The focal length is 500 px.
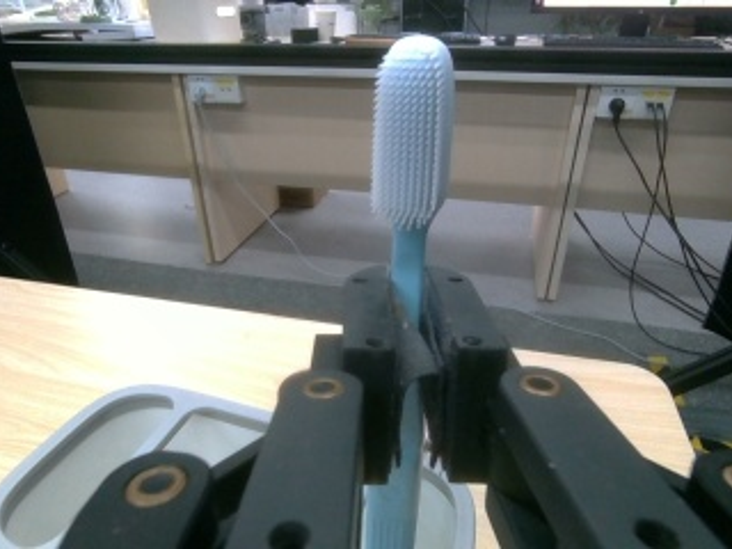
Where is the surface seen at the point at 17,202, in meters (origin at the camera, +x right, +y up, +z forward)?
(-0.918, 0.190, 1.280)

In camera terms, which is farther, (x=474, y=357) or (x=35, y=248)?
(x=35, y=248)

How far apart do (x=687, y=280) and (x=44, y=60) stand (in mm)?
1972

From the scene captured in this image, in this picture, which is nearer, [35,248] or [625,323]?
[35,248]

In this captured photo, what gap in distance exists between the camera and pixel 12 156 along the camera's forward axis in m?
1.216

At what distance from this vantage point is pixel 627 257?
1.836 metres

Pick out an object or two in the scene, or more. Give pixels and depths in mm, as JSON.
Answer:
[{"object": "light blue toothbrush", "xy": [412, 126], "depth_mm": 84}, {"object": "gray tray", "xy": [81, 456], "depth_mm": 182}]

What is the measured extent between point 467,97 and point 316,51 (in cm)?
54.7

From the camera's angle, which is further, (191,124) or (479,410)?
(191,124)

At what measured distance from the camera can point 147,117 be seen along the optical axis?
63.27 inches

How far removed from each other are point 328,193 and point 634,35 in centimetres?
141.8

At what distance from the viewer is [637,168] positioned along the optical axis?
1.297m

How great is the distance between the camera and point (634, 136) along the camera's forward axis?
4.137ft

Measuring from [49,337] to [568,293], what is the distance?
1543 millimetres

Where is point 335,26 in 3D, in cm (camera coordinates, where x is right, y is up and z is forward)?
(-10.2, 81.8, 163.0)

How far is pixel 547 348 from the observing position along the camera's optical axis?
1.407m

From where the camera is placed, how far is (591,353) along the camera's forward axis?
4.541 ft

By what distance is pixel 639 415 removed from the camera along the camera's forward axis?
0.335 metres
